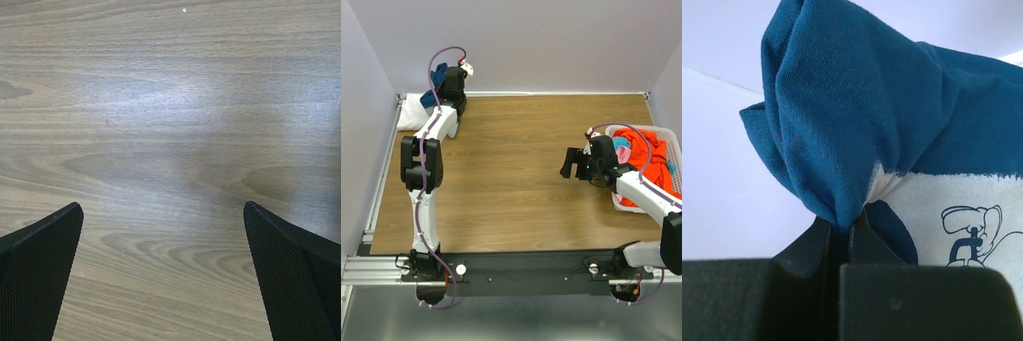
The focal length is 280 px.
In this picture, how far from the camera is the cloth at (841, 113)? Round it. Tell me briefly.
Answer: Approximately 11 cm.
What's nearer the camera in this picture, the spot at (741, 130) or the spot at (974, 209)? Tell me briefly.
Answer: The spot at (974, 209) is closest.
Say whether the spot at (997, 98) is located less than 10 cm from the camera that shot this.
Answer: No.
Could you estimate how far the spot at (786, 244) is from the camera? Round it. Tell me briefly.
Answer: It's 42 cm away.
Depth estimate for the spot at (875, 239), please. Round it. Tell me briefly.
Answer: Close to 9 cm.
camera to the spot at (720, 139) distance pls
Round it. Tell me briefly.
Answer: That's 36 cm.
